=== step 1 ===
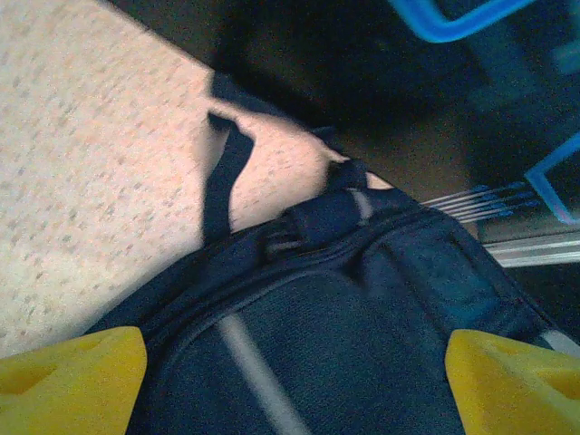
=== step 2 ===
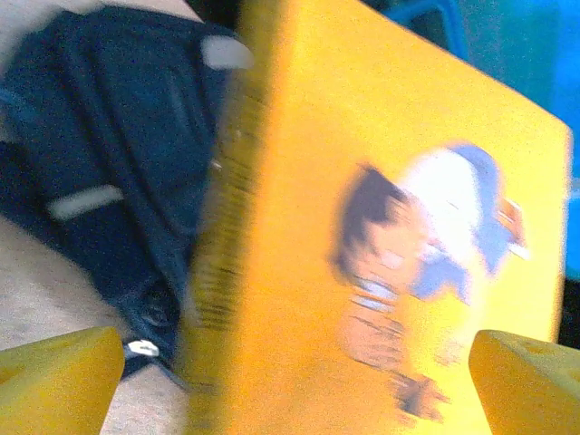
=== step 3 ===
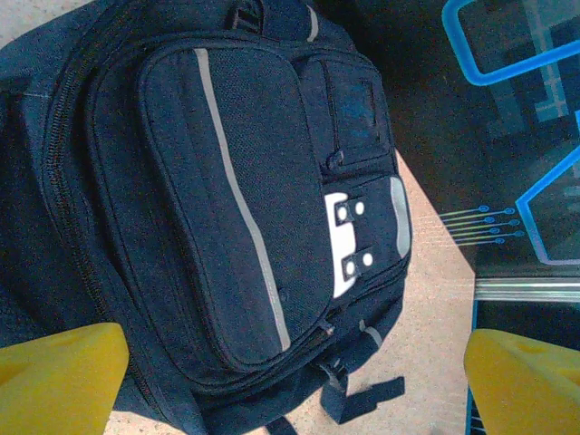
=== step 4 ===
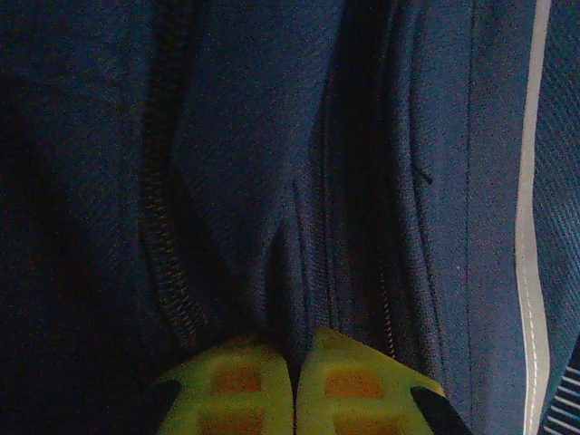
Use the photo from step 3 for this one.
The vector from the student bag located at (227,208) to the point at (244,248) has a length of 3.0 cm.
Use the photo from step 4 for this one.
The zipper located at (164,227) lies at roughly 7.1 cm from the camera.
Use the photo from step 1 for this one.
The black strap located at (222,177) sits 27.7 cm from the camera.
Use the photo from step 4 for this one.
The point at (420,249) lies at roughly 8.5 cm from the camera.
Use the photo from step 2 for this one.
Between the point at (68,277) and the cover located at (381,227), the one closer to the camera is the cover located at (381,227).
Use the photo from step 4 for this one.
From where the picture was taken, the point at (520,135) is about 9.8 cm away.
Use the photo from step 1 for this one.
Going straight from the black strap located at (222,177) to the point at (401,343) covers 17.8 cm.
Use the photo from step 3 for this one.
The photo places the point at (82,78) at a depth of 19.1 cm.
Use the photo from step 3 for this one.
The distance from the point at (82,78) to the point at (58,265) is 10.3 cm.
